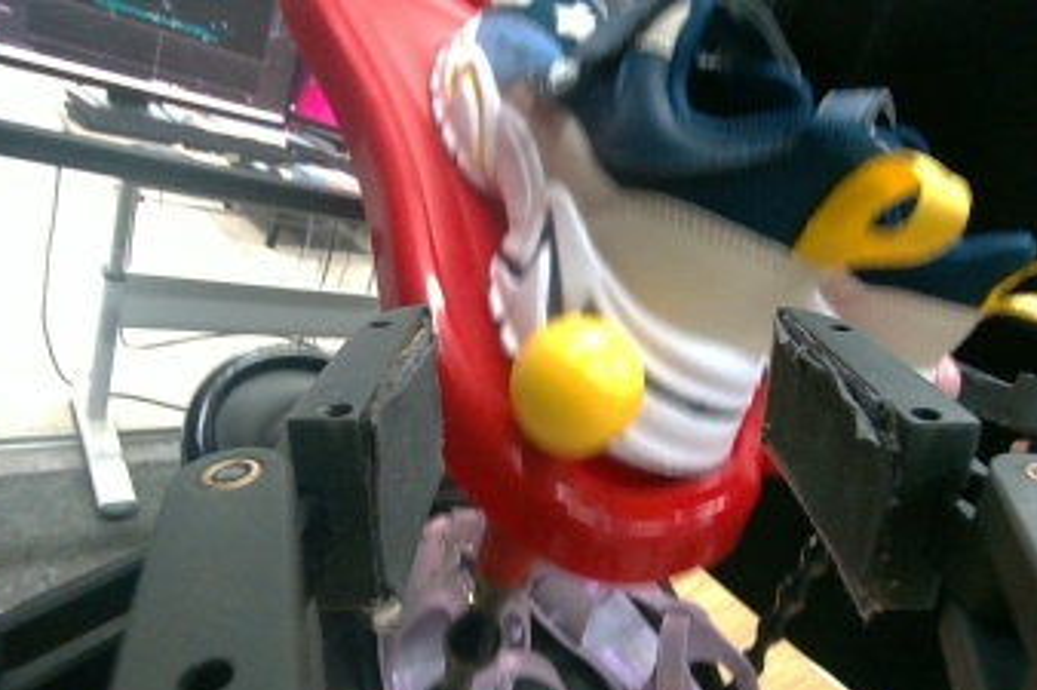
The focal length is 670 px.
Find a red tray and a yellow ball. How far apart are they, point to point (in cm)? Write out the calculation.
Red tray: at (418, 231), depth ≈ 19.3 cm
Yellow ball: at (575, 384), depth ≈ 14.8 cm
Difference in the image plane ≈ 6.2 cm
Depth difference = 19.3 − 14.8 = 4.5 cm
Straight-line distance = √(difference in the image plane² + depth difference²) = √(6.2² + 4.5²) = 7.7 cm
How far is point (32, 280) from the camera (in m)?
1.64
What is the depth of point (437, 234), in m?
0.20
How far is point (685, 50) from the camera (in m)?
0.18
